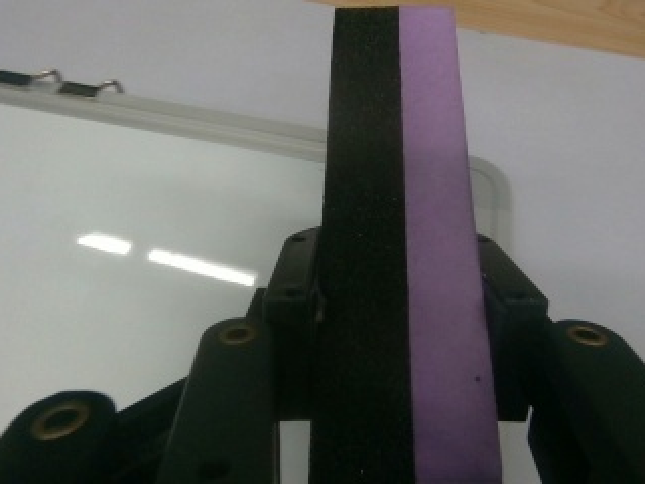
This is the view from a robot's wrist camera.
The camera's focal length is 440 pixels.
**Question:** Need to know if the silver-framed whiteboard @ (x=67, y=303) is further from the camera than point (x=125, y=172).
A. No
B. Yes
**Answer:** A

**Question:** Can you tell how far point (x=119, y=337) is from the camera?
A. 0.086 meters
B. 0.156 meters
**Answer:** B

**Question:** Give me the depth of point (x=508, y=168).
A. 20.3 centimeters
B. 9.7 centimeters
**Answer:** A

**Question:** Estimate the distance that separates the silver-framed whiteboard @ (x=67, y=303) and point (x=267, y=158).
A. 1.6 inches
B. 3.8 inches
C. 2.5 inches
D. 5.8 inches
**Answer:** B

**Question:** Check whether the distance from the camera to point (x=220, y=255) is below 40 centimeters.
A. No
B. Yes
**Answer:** B

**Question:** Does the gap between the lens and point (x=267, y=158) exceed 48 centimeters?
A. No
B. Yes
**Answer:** A

